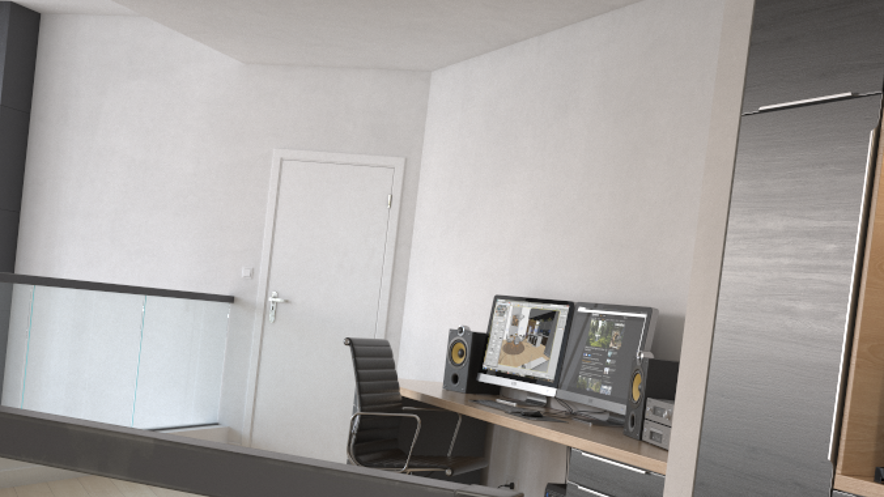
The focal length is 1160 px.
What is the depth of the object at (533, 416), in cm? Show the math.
Edge pixels: (512, 412), (563, 422)
Actual span ≈ 23.0 cm
Span in pixels = sqrt((563 - 512)^2 + (422 - 412)^2) = 52 px
Depth = focal length * actual span / span in pixels = 1160 * 23.0 / 52 = 513.1 cm
